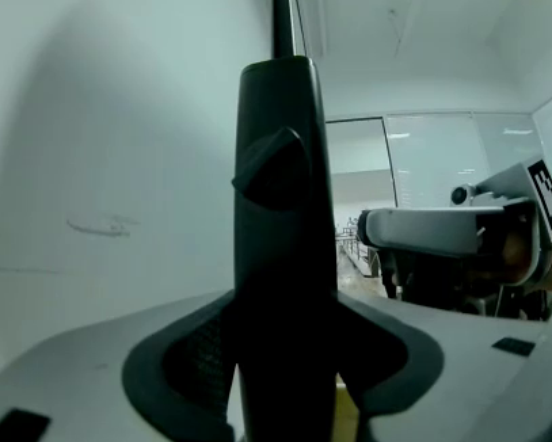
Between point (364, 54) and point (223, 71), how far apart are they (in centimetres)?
236.3

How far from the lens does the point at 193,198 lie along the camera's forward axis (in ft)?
1.724

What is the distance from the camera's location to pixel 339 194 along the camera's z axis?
2.155 metres

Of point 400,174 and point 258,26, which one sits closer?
point 258,26

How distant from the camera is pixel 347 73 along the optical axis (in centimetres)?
200.4

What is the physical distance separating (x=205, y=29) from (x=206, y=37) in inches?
1.27

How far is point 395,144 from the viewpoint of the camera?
1.900 m

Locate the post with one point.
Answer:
[280, 194]

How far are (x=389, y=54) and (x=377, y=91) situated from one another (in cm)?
62.3

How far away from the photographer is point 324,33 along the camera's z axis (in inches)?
64.86

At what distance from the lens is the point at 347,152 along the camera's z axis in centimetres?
210.6

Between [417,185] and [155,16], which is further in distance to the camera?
[417,185]

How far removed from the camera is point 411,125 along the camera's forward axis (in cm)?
185.4

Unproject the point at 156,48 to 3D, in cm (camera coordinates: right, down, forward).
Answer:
(-28.9, -39.5, 33.9)

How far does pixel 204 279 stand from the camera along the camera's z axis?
0.557 metres

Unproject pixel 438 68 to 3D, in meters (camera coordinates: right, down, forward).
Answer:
(2.097, -1.870, 1.724)

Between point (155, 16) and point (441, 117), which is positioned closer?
point (155, 16)

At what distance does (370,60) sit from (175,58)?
2.615 metres
